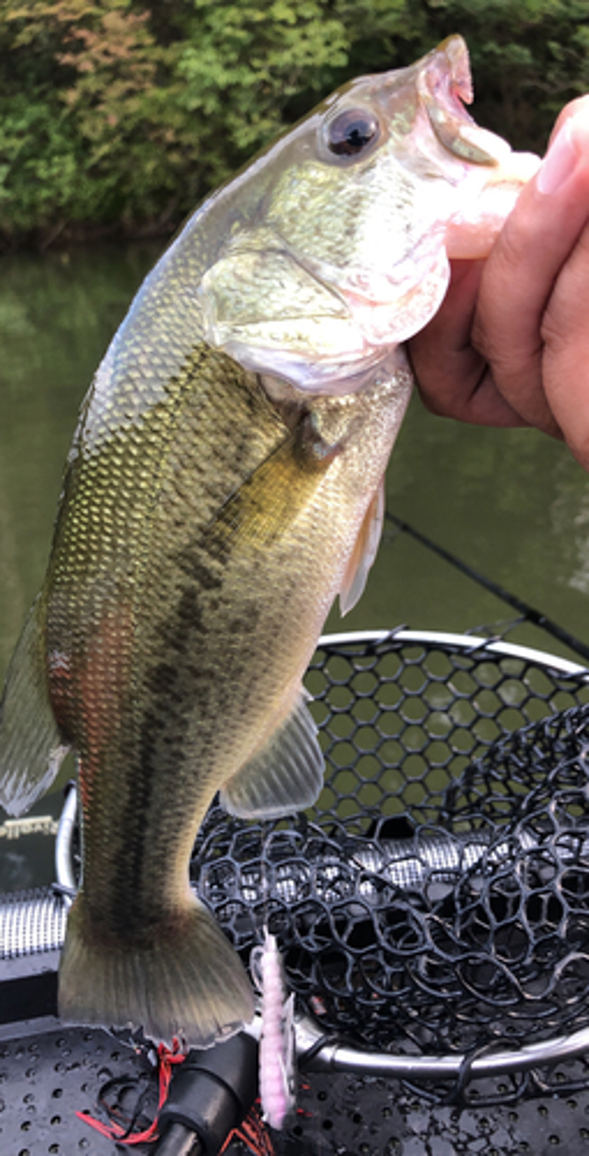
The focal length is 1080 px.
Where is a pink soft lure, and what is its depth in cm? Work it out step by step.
Position in the image: (276, 1034)
Opposite edges: (266, 930), (280, 1127)
Size in pixels = sqrt((280 - 266)^2 + (1127 - 930)^2) = 197 px
Real size: about 8.0 cm
Depth = focal length * real size / size in pixels = 1080 * 8.0 / 197 = 43.9 cm
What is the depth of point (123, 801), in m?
0.448
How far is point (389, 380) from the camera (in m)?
0.434
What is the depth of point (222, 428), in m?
0.417
